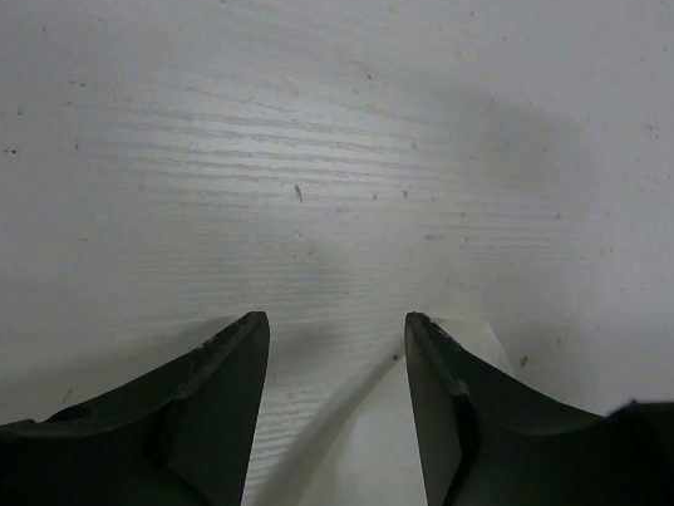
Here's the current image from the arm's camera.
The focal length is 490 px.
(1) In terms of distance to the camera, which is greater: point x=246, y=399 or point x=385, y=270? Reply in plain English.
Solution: I think point x=385, y=270.
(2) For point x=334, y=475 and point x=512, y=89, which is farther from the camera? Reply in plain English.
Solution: I think point x=512, y=89.
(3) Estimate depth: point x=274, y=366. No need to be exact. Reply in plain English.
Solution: It's roughly 17 cm from the lens.
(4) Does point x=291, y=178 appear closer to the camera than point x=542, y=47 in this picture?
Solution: Yes
